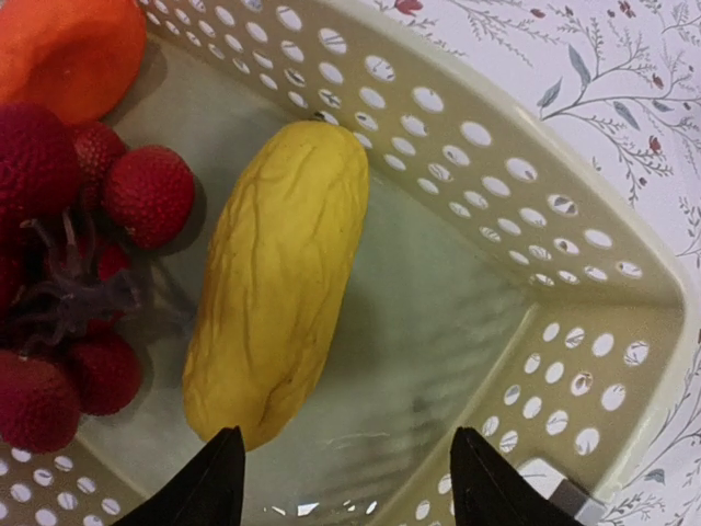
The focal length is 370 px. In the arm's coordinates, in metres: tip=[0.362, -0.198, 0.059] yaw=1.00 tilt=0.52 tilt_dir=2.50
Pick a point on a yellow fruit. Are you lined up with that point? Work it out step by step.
Yellow fruit: pixel (283, 246)
Going straight down, the gripper lands at: (343, 394)
Offset right in the image ≈ -0.018 m
Offset up in the image ≈ 0.056 m
Image right, in the arm's axes = (cos(yaw), sin(yaw)) = (cos(1.00), sin(1.00)) = (0.540, 0.841)
Image up, in the arm's axes = (-sin(yaw), cos(yaw)) = (-0.841, 0.540)
Move = offset right × image right + offset up × image up = -0.018 × (0.540, 0.841) + 0.056 × (-0.841, 0.540) = (-0.057, 0.015) m
Target = tip + move = (0.362, -0.198) + (-0.057, 0.015) = (0.305, -0.183) m
Distance to move = √((-0.057)² + 0.015²) = 0.059 m
Lined up (within 0.02 m)? 0.059 ≥ 0.02, so no
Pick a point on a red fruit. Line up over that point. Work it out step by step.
Red fruit: pixel (149, 185)
Going straight down, the gripper lands at: (343, 394)
Offset right in the image ≈ -0.069 m
Offset up in the image ≈ 0.079 m
Image right, in the arm's axes = (cos(yaw), sin(yaw)) = (cos(1.00), sin(1.00)) = (0.540, 0.841)
Image up, in the arm's axes = (-sin(yaw), cos(yaw)) = (-0.841, 0.540)
Move = offset right × image right + offset up × image up = -0.069 × (0.540, 0.841) + 0.079 × (-0.841, 0.540) = (-0.104, -0.015) m
Target = tip + move = (0.362, -0.198) + (-0.104, -0.015) = (0.258, -0.213) m
Distance to move = √((-0.104)² + (-0.015)²) = 0.105 m
Lined up already (within 0.02 m)? 0.105 ≥ 0.02, so no
